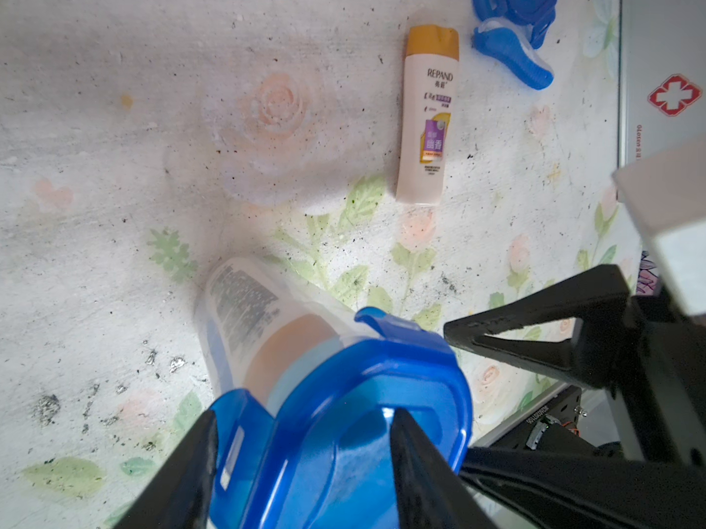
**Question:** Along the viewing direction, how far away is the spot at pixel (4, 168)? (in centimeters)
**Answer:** Around 13.5 centimeters

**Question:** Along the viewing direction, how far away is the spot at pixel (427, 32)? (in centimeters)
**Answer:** Around 23.4 centimeters

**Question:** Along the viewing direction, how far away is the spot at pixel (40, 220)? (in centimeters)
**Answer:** Around 14.8 centimeters

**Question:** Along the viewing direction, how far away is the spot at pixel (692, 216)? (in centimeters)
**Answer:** Around 8.3 centimeters

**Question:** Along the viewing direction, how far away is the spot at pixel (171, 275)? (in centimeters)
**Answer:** Around 19.1 centimeters

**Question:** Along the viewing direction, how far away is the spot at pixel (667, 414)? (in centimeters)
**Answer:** Around 13.8 centimeters

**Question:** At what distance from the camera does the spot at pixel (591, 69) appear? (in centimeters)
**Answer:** Around 38.9 centimeters

